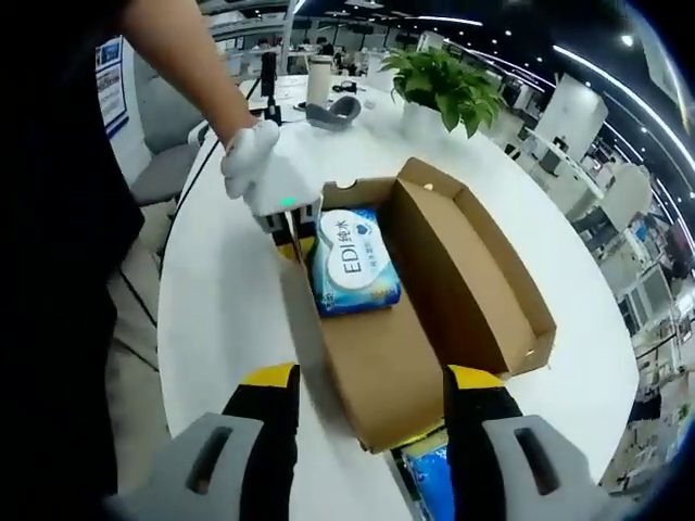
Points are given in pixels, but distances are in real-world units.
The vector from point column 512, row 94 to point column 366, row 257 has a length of 6424 mm.
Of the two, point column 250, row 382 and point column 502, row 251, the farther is point column 502, row 251.
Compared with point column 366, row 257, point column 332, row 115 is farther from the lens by 241 mm.
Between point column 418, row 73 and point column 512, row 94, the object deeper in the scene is point column 512, row 94.
